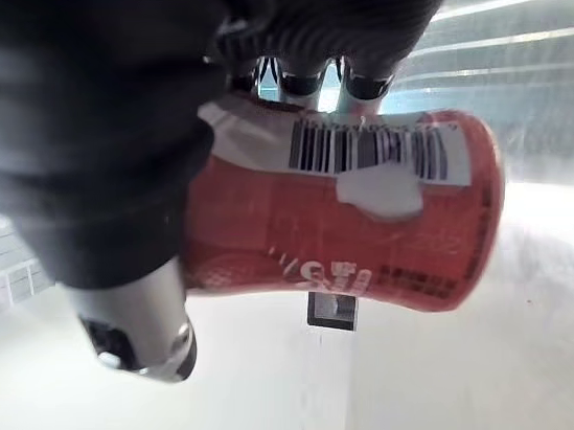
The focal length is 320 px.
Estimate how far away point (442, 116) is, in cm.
8.7
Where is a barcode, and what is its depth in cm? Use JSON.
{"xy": [324, 148], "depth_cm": 8.7}
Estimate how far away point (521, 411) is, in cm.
20.8
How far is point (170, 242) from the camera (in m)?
0.07
